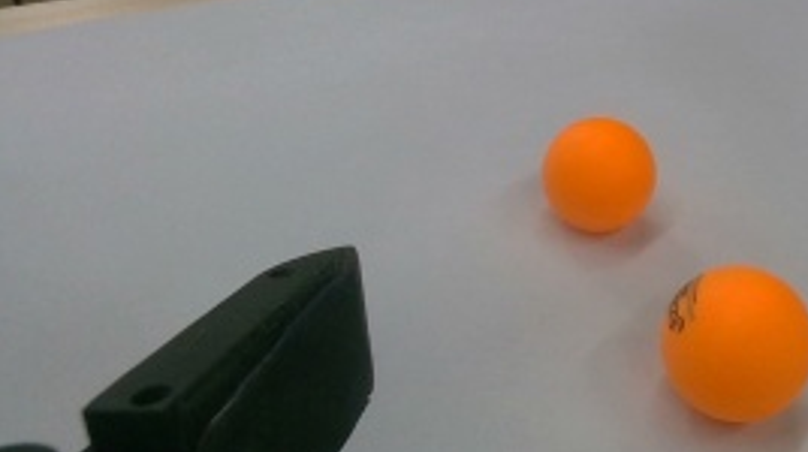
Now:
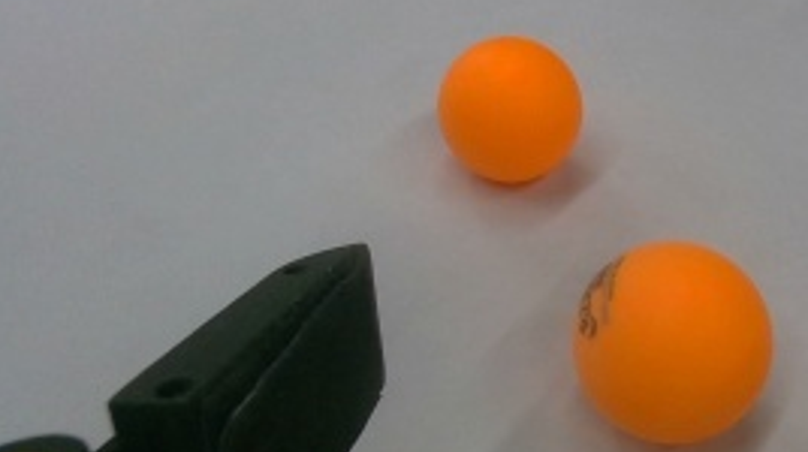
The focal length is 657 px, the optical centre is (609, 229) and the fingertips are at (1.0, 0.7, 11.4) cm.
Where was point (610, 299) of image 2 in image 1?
[694, 303]
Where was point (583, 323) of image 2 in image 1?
[672, 322]
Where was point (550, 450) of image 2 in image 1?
[637, 430]
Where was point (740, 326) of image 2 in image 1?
[793, 329]
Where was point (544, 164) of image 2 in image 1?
[627, 216]
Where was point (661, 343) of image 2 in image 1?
[734, 334]
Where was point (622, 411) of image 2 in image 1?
[702, 391]
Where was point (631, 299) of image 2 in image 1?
[711, 303]
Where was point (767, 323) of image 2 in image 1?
out of view
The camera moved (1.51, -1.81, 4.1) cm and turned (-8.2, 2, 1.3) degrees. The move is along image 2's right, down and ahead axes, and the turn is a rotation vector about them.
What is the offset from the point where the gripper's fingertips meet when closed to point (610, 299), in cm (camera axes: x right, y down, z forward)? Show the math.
In image 1: (694, 303)
Lens distortion: small
With the camera's turn undone = (694, 303) rotated by (8.2, -2, -1.3) degrees = (671, 207)
Disparity in y = 207 - 299 = -92 px
Pixels from centre = 207 - 229 = -22 px
Depth = (focal length * move down - pixels from centre * move ahead) / disparity = (657 * (-1.81) - (-22) * 4.1) / (-92) = (-1189.17 - (-90.2)) / (-92) = -1098.97 / (-92) = 11.9 cm
Right of the camera = (x - centre x) * depth / focal length = (610 - 609) * 11.9 / 657 = 0.0 cm
Down from the camera = (y - centre y) * depth / focal length = (299 - 229) * 11.9 / 657 = 1.3 cm
From the fingertips = (right, down, depth) - fingertips = (0.0, 1.3, 11.9) - (1.0, 0.7, 11.4) = (-1.0, 0.6, 0.5) cm
Between the fingers? yes
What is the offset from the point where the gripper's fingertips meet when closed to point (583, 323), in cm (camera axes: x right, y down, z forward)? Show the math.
In image 1: (672, 322)
Lens distortion: small
With the camera's turn undone = (672, 322) rotated by (8.2, -2, -1.3) degrees = (649, 226)
Disparity in y = 226 - 323 = -97 px
Pixels from centre = 226 - 229 = -3 px
Depth = (focal length * move down - pixels from centre * move ahead) / disparity = (657 * (-1.81) - (-3) * 4.1) / (-97) = (-1189.17 - (-12.3)) / (-97) = -1176.87 / (-97) = 12.1 cm
Right of the camera = (x - centre x) * depth / focal length = (583 - 609) * 12.1 / 657 = -0.5 cm
Down from the camera = (y - centre y) * depth / focal length = (323 - 229) * 12.1 / 657 = 1.7 cm
From the fingertips = (right, down, depth) - fingertips = (-0.5, 1.7, 12.1) - (1.0, 0.7, 11.4) = (-1.5, 1.0, 0.7) cm
Between the fingers? maybe
